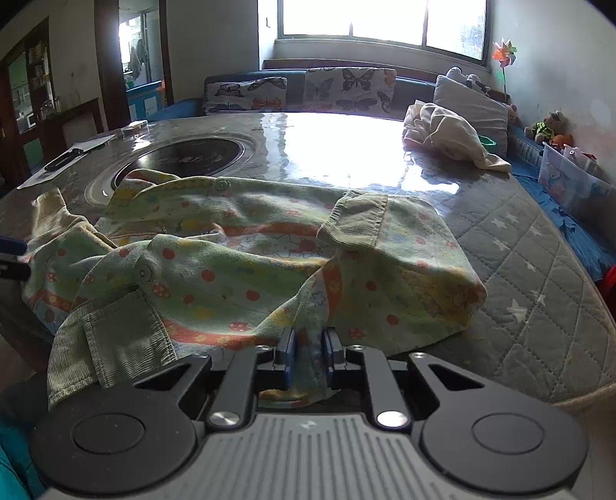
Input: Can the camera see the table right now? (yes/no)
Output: Yes.
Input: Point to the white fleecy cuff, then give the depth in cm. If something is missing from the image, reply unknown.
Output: unknown
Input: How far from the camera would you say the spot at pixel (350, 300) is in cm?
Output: About 18.0 centimetres.
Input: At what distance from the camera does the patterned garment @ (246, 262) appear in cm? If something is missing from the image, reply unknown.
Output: About 20.7 centimetres.
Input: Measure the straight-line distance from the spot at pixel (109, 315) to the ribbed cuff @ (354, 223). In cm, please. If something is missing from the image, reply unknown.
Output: About 19.0 centimetres.
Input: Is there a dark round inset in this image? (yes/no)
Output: Yes.
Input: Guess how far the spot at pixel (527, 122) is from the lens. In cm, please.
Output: About 150.3 centimetres.
